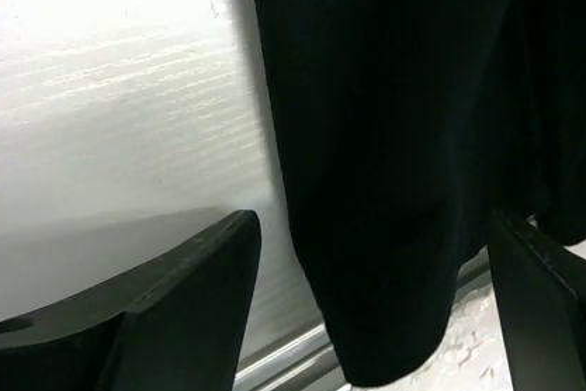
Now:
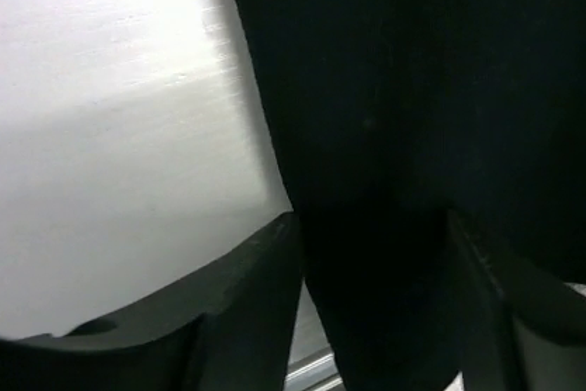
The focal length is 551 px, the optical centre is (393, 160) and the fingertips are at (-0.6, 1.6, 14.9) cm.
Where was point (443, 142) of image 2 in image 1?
[419, 117]
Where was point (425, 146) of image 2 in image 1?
[405, 121]
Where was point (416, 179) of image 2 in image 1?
[397, 151]
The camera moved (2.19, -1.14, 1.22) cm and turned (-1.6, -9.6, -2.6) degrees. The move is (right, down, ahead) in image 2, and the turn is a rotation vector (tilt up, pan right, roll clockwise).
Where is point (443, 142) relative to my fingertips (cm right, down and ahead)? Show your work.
Same point in image 1: (419, 117)
Lens distortion: small
With the camera's turn undone = (419, 117) rotated by (1.6, 9.6, 2.6) degrees = (516, 104)
Parallax in x = 516 - 443 = 73 px
Pixels from centre = 516 - 393 = 123 px
Depth = (focal length · move right - pixels from centre · move ahead) / parallax = (551 · 2.19 - 123 · 1.22) / 73 = (1206.69 - 150.06) / 73 = 1056.63 / 73 = 14.5 cm
Right of the camera = (x - centre x) · depth / focal length = (443 - 393) · 14.5 / 551 = 1.3 cm
Down from the camera = (y - centre y) · depth / focal length = (142 - 160) · 14.5 / 551 = -0.5 cm
Offset = (right, down, depth) - fingertips = (1.3, -0.5, 14.5) - (-0.6, 1.6, 14.9) = (1.9, -2.1, -0.4) cm
If I closed now, would that point be between the fingertips? maybe
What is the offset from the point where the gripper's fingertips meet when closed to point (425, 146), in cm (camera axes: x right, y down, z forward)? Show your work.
Same point in image 1: (405, 121)
Lens distortion: small
With the camera's turn undone = (405, 121) rotated by (1.6, 9.6, 2.6) degrees = (501, 107)
Parallax in x = 501 - 425 = 76 px
Pixels from centre = 501 - 393 = 108 px
Depth = (focal length · move right - pixels from centre · move ahead) / parallax = (551 · 2.19 - 108 · 1.22) / 76 = (1206.69 - 131.76) / 76 = 1074.93 / 76 = 14.1 cm
Right of the camera = (x - centre x) · depth / focal length = (425 - 393) · 14.1 / 551 = 0.8 cm
Down from the camera = (y - centre y) · depth / focal length = (146 - 160) · 14.1 / 551 = -0.4 cm
Offset = (right, down, depth) - fingertips = (0.8, -0.4, 14.1) - (-0.6, 1.6, 14.9) = (1.4, -2.0, -0.8) cm
If I closed now, would that point be between the fingertips? no
